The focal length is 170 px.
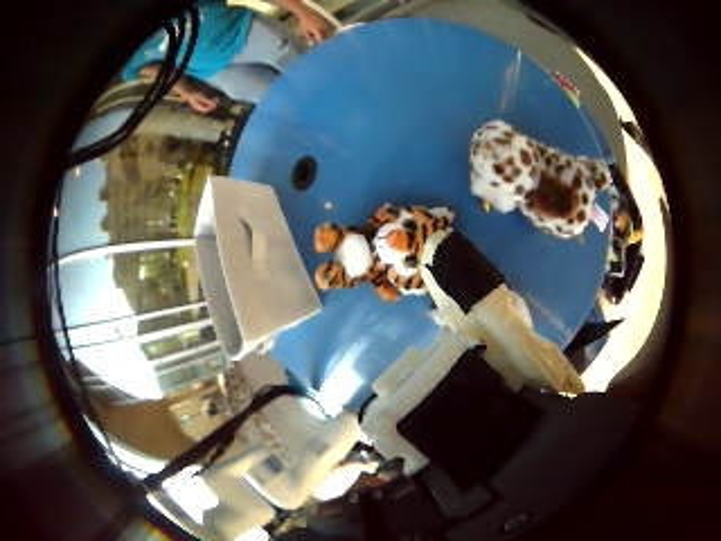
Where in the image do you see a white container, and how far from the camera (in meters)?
(253,264), 0.251 meters

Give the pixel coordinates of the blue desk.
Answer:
(381, 122)

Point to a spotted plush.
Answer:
[535,174]

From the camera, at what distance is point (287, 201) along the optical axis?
35.2 centimetres

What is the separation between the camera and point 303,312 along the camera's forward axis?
29.3cm

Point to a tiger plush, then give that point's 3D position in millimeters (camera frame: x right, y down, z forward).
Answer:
(377,251), at (19, -15, 180)

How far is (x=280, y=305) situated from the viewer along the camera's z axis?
26.3 cm

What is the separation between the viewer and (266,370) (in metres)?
2.276

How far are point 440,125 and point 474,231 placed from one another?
0.155m

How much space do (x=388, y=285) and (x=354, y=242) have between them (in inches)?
2.59

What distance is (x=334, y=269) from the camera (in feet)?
0.668

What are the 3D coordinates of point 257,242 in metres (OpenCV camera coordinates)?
(-0.171, -0.039, 0.262)

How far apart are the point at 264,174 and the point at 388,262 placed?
43.8 cm

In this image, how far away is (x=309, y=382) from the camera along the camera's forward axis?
404 millimetres

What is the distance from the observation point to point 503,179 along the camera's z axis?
0.354 ft

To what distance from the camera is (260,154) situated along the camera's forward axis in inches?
16.05

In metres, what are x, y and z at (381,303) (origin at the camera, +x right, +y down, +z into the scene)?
(0.036, 0.059, 0.263)

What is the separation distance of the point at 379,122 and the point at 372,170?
86mm

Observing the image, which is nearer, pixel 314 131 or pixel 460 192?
pixel 460 192

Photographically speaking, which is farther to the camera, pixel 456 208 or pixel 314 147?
pixel 314 147

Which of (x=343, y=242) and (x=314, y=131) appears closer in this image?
(x=343, y=242)
